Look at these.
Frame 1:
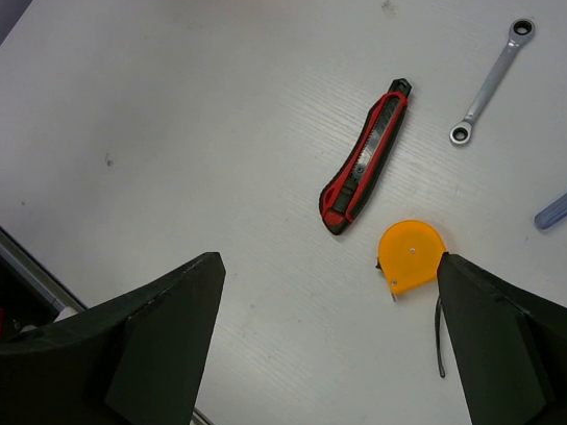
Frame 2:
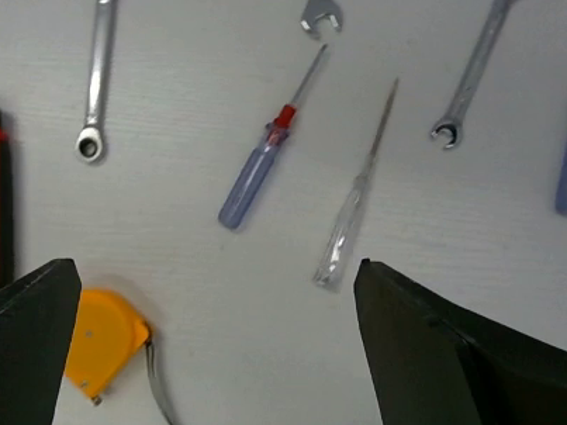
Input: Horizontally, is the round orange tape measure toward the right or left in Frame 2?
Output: left
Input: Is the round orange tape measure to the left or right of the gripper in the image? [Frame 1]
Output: right
